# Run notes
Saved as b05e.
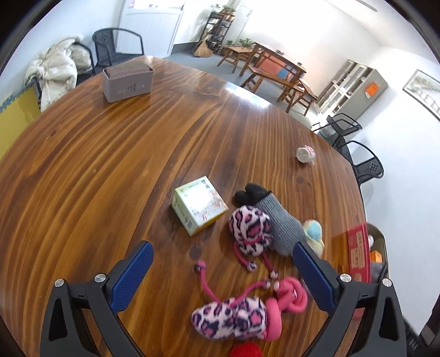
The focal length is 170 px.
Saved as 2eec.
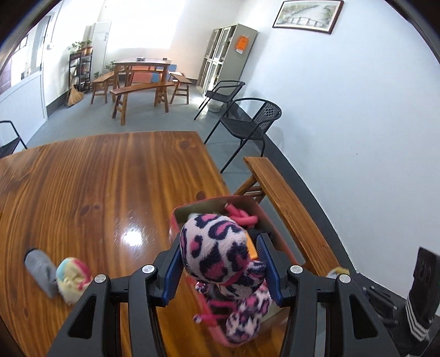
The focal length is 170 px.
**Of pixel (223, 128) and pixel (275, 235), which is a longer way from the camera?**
pixel (223, 128)

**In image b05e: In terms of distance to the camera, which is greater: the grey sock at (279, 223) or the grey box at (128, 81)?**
the grey box

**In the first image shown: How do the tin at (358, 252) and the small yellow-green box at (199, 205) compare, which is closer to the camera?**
the small yellow-green box

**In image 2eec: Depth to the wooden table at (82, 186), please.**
301 millimeters

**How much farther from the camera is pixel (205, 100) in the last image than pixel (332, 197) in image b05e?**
2467 millimeters

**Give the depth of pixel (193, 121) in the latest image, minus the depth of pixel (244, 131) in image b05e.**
1954 millimeters

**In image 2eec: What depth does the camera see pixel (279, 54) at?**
1626 millimeters

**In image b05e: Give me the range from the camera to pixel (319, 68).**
2803 millimeters

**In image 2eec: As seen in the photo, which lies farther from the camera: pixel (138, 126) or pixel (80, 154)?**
pixel (138, 126)

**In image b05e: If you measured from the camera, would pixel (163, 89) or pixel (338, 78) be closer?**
pixel (163, 89)

